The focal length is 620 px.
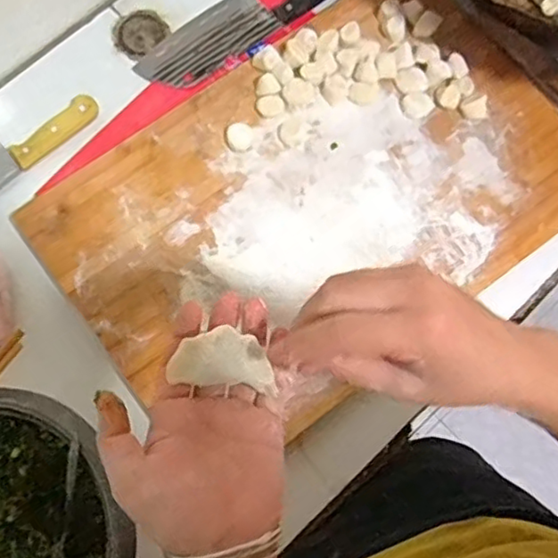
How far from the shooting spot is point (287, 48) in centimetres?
72.9

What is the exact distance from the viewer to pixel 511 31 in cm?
75.7

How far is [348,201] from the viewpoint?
2.297ft

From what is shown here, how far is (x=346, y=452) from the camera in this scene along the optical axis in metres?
0.64

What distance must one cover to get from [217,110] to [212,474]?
1.623ft

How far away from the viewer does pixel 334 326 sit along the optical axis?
0.30 metres

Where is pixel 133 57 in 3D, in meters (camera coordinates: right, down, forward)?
(-0.178, -0.268, 0.758)

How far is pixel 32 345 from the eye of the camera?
0.64 metres

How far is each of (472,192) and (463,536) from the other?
1.290ft

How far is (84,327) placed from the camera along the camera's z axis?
0.67 meters

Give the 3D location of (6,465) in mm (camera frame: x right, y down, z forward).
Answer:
(-244, 167, 531)

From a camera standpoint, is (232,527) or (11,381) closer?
(232,527)

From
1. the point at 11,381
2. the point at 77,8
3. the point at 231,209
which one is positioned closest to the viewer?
the point at 11,381

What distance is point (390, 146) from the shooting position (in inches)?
28.46

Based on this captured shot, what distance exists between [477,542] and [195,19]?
2.158ft

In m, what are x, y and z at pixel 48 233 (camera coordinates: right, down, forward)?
(-0.246, -0.048, 0.649)

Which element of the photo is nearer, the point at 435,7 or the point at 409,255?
the point at 409,255

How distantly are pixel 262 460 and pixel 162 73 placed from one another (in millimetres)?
563

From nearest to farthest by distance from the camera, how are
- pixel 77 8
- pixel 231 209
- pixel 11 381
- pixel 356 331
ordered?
1. pixel 356 331
2. pixel 11 381
3. pixel 231 209
4. pixel 77 8

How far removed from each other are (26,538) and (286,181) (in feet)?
1.47

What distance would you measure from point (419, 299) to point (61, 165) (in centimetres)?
54.1

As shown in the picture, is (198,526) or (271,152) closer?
(198,526)

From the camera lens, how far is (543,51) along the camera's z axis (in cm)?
75.3
